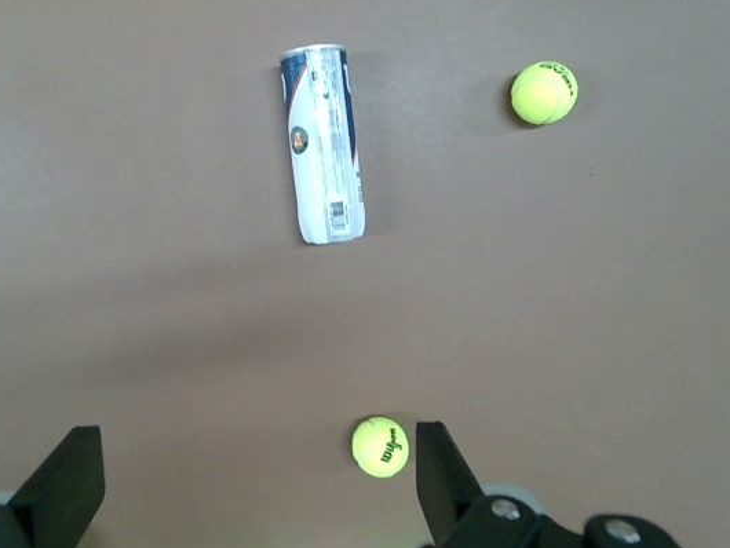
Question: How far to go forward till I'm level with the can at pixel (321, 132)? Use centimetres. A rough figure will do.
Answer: Looks like 42cm.

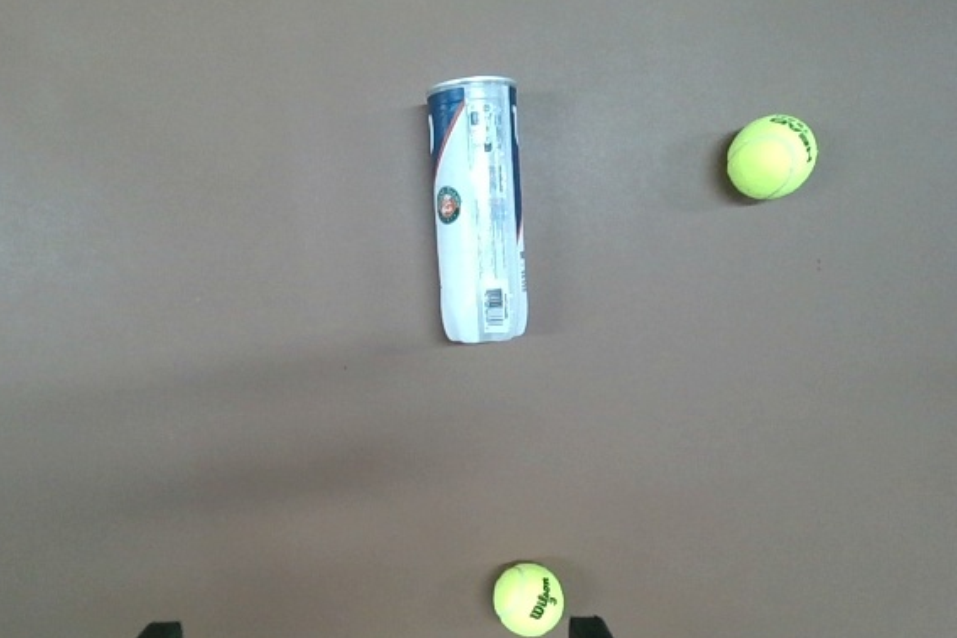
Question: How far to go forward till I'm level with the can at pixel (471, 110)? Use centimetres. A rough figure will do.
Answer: Looks like 37cm.

